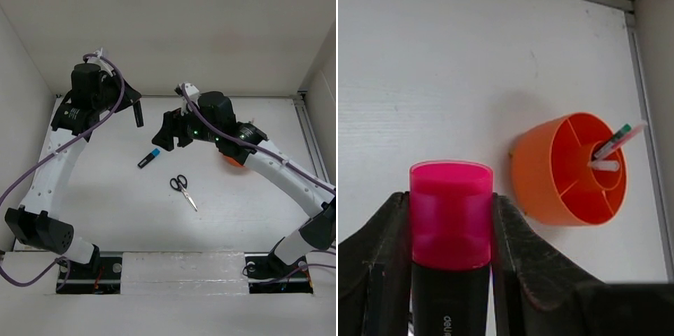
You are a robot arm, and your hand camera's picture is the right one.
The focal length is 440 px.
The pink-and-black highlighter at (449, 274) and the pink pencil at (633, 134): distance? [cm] approx 45 cm
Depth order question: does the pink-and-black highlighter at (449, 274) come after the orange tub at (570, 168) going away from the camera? no
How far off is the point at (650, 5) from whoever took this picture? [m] Somewhere near 0.90 m.
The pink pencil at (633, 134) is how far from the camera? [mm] 552 mm from the camera.
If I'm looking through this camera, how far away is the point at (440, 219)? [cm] Approximately 13 cm.
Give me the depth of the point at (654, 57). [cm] 90 cm from the camera.
